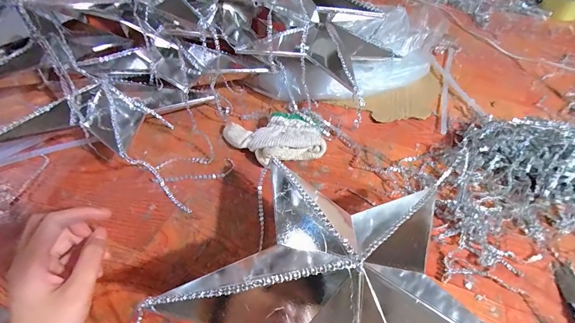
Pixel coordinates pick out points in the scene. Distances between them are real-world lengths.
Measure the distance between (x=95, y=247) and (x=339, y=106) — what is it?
1.193 ft

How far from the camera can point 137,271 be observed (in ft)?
0.94

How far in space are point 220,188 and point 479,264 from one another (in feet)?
0.95

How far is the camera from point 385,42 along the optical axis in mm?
478

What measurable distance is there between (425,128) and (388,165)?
10.5 cm

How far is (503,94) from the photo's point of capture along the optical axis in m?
0.50

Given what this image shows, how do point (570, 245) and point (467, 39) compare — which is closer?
point (570, 245)

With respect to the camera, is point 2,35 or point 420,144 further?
point 2,35

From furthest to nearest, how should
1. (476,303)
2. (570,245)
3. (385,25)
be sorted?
(385,25)
(570,245)
(476,303)

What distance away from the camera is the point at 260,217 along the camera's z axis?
0.33 m

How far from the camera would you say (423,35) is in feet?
1.69

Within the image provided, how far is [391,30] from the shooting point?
1.583 ft

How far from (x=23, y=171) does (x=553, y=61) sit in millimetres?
913

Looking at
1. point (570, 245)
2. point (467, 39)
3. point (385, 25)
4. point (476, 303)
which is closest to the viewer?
point (476, 303)

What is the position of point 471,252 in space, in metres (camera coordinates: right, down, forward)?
(0.193, 0.095, 0.306)

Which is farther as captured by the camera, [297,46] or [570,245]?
[297,46]

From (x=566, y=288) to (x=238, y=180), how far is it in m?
0.35

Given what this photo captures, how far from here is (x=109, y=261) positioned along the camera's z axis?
28.0 cm

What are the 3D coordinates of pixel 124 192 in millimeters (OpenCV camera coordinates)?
(-192, 36, 344)

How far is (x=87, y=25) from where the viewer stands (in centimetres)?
45.8

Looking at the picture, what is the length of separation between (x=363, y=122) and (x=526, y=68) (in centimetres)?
38.3

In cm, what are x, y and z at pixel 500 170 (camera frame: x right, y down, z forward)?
(26.6, 1.2, 36.5)

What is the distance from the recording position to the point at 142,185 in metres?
0.35
